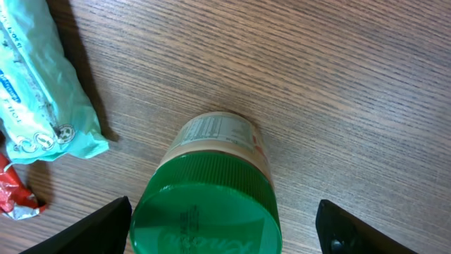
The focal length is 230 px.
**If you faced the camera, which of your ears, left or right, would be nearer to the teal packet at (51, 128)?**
right

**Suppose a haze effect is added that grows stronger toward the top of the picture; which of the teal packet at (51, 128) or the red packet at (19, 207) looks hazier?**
the teal packet

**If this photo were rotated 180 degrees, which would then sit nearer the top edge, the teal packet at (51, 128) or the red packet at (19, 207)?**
the red packet

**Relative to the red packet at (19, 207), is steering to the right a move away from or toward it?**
away from

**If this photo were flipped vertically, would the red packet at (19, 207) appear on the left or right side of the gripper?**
left

